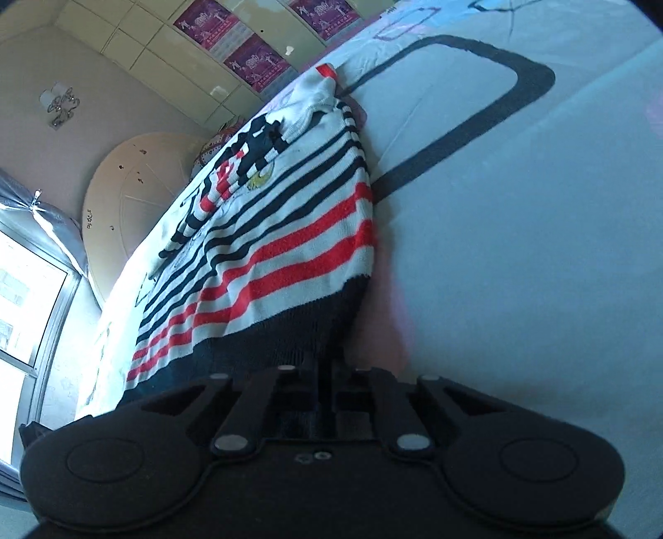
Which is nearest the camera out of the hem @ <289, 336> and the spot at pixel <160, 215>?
hem @ <289, 336>
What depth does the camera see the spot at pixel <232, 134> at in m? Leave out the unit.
1.88
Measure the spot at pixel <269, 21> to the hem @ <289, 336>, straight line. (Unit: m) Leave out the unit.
2.73
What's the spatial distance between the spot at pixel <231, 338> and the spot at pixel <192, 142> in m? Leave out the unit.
2.49
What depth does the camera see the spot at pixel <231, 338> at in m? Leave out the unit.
0.23
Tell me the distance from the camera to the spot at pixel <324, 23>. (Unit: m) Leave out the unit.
1.87
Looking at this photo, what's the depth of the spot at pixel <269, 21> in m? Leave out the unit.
1.81
